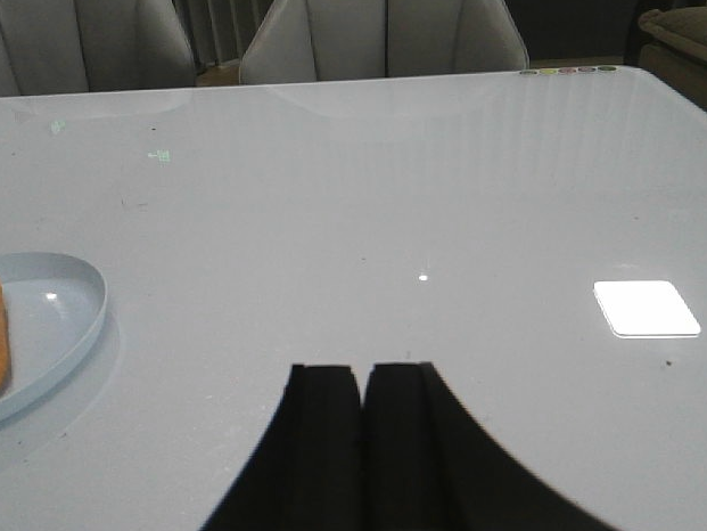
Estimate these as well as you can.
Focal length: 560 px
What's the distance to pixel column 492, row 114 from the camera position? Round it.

~27 inches

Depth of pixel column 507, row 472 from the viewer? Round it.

~3 inches

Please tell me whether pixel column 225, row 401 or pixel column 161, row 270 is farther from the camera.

pixel column 161, row 270

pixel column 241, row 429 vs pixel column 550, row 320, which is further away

pixel column 550, row 320

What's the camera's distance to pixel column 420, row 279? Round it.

~16 inches

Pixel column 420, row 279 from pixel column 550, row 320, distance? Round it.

~4 inches

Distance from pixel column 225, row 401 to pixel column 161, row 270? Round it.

~6 inches

